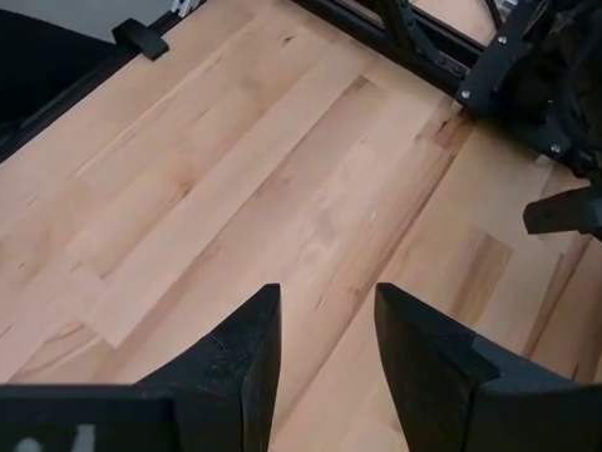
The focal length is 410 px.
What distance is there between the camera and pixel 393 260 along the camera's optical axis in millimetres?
372

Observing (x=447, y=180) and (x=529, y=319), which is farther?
(x=447, y=180)

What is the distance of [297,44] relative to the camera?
1.525 feet

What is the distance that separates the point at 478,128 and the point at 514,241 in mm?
133

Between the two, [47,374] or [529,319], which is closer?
[47,374]

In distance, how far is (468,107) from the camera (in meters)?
0.429

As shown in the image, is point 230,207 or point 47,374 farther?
point 230,207

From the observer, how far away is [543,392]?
4.7 cm

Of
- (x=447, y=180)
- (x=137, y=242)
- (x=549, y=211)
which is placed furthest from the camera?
(x=447, y=180)

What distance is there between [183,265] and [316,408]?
160 millimetres

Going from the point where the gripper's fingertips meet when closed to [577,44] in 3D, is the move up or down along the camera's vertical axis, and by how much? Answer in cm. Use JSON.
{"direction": "up", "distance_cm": 14.2}

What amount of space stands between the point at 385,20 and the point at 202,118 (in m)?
0.226

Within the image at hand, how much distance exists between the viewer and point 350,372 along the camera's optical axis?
12.95 inches

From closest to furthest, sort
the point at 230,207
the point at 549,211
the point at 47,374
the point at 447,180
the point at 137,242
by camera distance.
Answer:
the point at 549,211 < the point at 47,374 < the point at 137,242 < the point at 230,207 < the point at 447,180

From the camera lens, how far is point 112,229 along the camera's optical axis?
351 millimetres

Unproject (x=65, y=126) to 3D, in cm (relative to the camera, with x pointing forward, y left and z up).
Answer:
(38.5, 22.7, 9.6)

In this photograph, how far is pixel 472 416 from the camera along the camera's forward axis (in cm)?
6.1

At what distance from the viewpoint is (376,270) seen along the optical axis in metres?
0.367

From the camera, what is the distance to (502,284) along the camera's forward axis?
0.377m

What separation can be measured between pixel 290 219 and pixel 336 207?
0.152 ft

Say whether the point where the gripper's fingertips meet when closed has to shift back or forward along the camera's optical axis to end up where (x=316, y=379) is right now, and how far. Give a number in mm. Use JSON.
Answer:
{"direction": "forward", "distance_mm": 214}

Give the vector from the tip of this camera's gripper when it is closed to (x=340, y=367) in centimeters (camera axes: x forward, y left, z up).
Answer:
(22.0, -2.3, -9.6)

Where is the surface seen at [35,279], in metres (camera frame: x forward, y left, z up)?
(0.325, 0.217, -0.044)

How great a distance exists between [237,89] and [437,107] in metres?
0.221

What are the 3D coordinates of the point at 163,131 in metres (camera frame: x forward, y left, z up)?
(0.396, 0.136, 0.093)

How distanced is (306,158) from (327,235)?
8.4 cm

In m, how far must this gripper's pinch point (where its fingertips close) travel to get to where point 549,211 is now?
0.212
